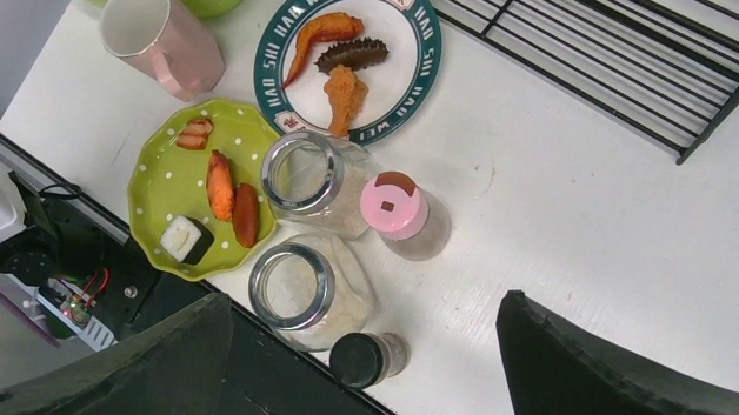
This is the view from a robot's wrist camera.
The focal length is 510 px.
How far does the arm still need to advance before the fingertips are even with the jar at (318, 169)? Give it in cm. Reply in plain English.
Along where the gripper points, the separation between its tips and the jar at (318, 169) is 22.5 centimetres.

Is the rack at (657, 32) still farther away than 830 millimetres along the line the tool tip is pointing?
No

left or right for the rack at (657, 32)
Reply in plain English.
Relative to my fingers, the rack at (657, 32) is on my right.

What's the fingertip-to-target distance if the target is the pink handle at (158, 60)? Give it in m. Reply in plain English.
The distance separating the pink handle at (158, 60) from the fingertips is 0.429 metres.

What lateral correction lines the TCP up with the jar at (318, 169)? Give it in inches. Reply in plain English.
The left/right gap between the gripper fingers and the jar at (318, 169) measures 1.6 inches to the left.

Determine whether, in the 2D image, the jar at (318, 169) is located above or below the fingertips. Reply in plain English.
The jar at (318, 169) appears above the fingertips in the 2D image.

